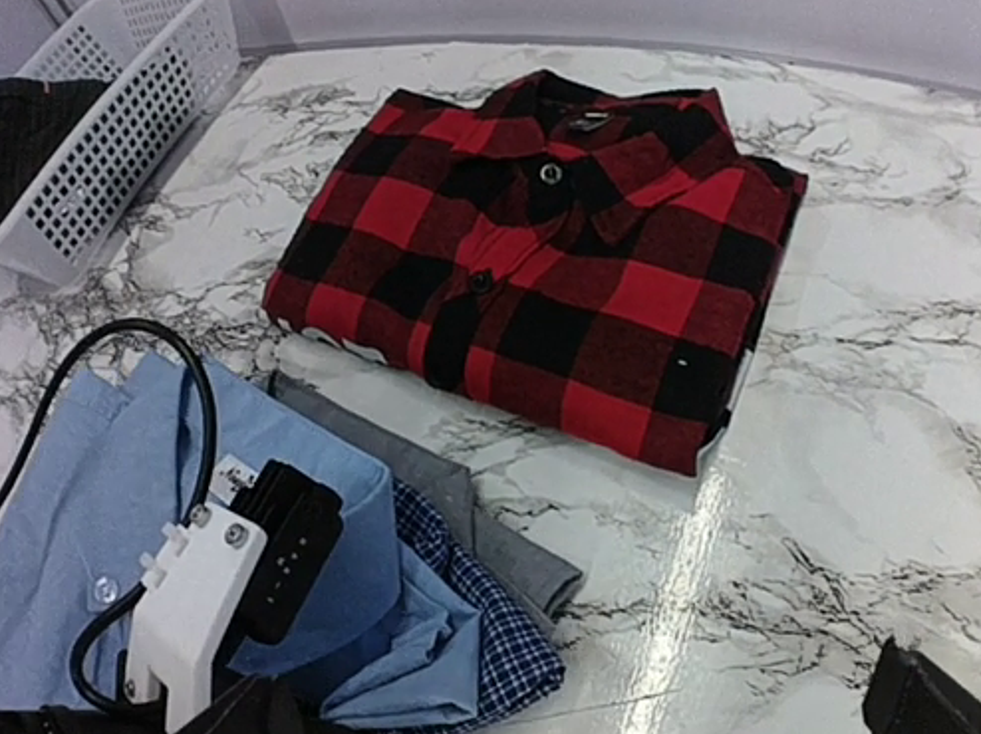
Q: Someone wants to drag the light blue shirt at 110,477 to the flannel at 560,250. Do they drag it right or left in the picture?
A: right
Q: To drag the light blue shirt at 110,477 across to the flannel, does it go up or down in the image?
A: up
